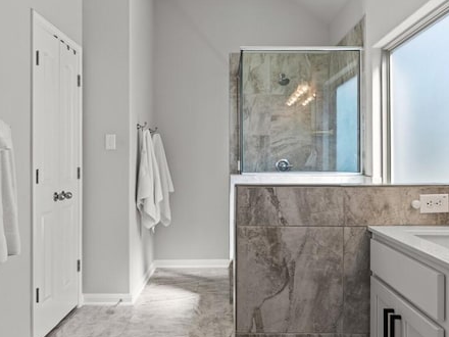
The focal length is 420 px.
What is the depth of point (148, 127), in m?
3.947
